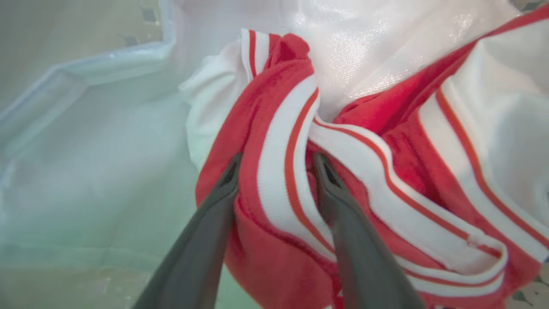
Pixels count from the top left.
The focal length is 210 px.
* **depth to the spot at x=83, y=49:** 15.9 cm
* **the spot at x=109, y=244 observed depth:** 17.0 cm
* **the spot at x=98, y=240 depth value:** 16.9 cm
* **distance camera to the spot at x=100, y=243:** 17.0 cm
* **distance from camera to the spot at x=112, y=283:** 17.3 cm
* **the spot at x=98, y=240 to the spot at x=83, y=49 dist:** 15.5 cm
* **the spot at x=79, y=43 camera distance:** 15.8 cm
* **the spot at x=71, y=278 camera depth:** 16.9 cm
